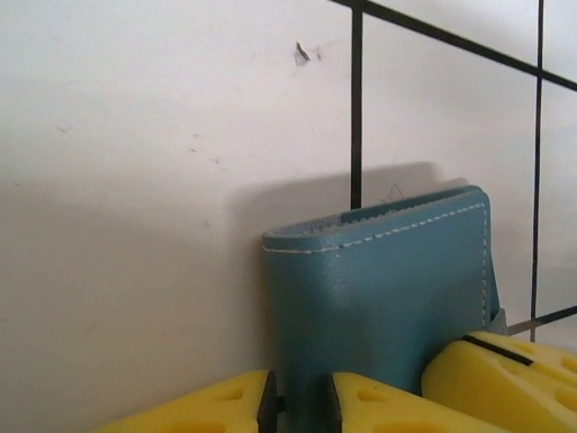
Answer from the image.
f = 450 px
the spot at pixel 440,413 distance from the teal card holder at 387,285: 3.6 cm.
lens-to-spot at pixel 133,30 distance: 8.4 cm.
